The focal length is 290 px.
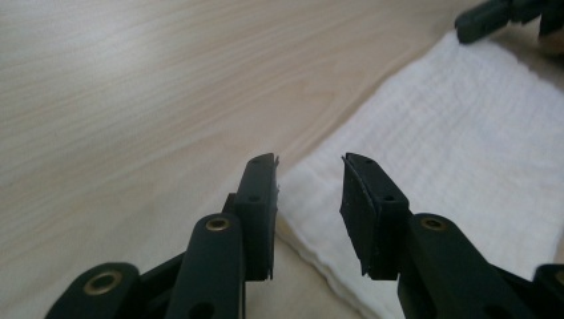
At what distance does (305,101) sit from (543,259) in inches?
6.71

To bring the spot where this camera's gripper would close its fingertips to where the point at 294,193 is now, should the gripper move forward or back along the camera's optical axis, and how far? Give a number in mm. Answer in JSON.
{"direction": "forward", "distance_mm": 43}

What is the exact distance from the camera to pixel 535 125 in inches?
9.33

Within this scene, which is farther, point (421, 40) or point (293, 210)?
point (421, 40)

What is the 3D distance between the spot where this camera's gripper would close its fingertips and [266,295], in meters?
0.06

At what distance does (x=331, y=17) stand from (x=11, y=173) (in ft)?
0.84

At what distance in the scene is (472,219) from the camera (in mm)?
172

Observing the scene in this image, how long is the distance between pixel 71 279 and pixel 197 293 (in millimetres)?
96

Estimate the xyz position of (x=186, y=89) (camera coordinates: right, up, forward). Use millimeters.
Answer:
(-60, 44, 180)

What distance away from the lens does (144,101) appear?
168 millimetres

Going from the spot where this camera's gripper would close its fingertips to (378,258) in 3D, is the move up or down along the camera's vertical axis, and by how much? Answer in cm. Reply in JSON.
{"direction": "down", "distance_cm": 1.9}

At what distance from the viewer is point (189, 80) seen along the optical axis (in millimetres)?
185

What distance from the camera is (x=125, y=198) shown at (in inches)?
5.35

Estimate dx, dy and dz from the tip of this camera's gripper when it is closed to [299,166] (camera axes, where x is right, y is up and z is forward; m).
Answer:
(0.001, 0.003, 0.053)

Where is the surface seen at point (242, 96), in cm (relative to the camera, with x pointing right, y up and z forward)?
(-2.6, 4.1, 18.7)

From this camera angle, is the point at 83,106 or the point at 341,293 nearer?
the point at 341,293

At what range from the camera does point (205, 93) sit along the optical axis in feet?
0.60

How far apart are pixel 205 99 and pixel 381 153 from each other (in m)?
0.12

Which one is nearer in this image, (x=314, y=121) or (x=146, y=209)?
(x=146, y=209)

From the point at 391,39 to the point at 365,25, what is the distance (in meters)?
0.03

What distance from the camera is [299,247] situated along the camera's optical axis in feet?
0.47

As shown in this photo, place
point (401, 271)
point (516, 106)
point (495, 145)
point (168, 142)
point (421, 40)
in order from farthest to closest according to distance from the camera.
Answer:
point (421, 40)
point (516, 106)
point (495, 145)
point (168, 142)
point (401, 271)

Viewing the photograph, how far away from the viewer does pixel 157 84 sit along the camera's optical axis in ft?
0.58

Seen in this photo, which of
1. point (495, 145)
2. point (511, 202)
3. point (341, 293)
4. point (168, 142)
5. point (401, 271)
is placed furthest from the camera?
point (495, 145)

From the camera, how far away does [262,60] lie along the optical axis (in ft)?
0.69

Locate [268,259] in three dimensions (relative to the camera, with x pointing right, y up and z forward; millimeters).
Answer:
(-4, -26, 76)

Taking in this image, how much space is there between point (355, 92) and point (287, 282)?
0.469ft
